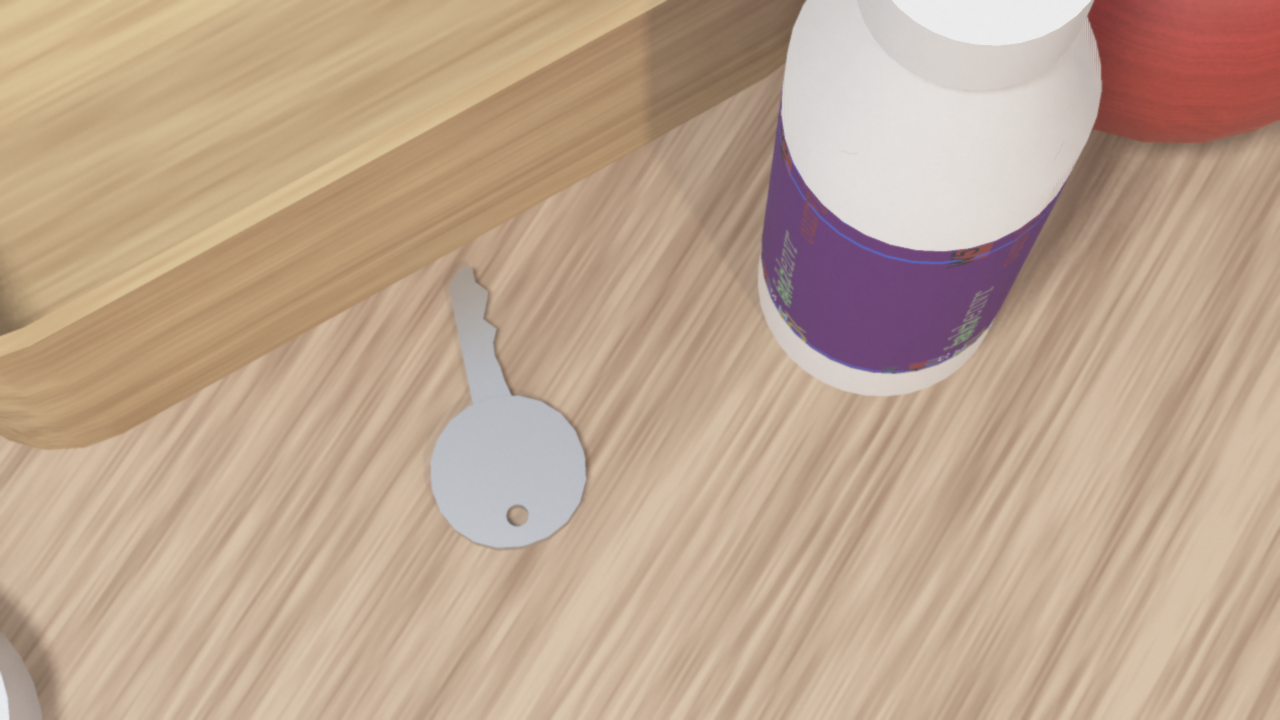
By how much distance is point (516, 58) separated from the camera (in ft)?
1.25

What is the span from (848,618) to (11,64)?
188mm

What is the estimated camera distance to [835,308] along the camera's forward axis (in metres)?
0.33

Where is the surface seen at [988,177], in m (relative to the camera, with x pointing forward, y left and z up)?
(0.270, -0.047, 0.024)

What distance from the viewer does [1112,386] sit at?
1.196 ft

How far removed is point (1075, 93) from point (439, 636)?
0.15 meters

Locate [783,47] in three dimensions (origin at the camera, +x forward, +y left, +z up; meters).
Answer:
(0.375, -0.027, 0.058)

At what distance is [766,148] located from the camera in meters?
0.38

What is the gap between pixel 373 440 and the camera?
36.3 cm

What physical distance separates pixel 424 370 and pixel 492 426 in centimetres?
1.7

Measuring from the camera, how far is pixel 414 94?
37.9 centimetres

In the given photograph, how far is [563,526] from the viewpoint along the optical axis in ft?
1.17

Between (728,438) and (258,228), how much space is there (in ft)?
0.31

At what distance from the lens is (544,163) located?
36.0 centimetres

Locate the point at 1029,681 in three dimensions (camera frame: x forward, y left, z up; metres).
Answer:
(0.350, -0.068, -0.056)

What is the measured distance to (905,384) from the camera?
0.36 meters

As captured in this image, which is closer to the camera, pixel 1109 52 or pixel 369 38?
pixel 1109 52

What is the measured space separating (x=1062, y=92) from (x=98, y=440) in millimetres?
188

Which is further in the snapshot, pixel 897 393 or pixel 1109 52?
pixel 897 393

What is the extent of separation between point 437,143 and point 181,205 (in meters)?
0.07
